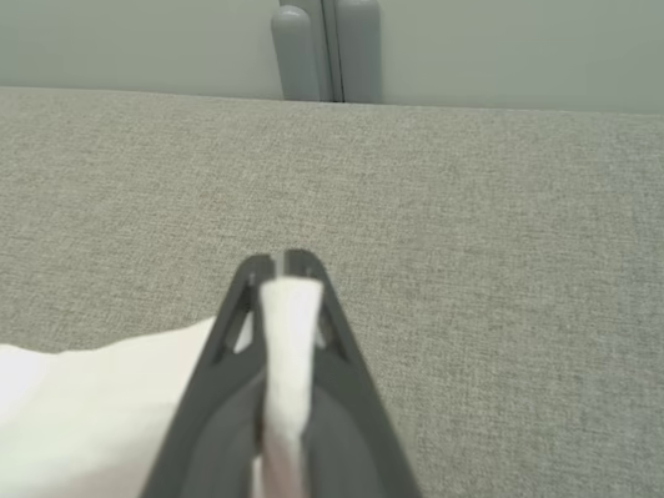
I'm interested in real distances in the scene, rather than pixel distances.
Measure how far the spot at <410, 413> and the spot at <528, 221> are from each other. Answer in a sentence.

The real-world distance between the spot at <410, 413> and the spot at <528, 221> is approximately 9.1 cm.

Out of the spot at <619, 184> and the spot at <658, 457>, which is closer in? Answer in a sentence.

The nearer to the camera, of the spot at <619, 184> and the spot at <658, 457>, is the spot at <658, 457>.

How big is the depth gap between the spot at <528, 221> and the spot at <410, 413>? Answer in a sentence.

Taking the spot at <410, 413> as the reference, the spot at <528, 221> is farther away by 4.5 cm.

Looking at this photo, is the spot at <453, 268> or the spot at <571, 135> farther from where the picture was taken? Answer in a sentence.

Comparing the spot at <571, 135> and the spot at <453, 268>, the more distant object is the spot at <571, 135>.

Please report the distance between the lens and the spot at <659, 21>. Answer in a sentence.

The distance from the camera to the spot at <659, 21> is 52.1 cm.

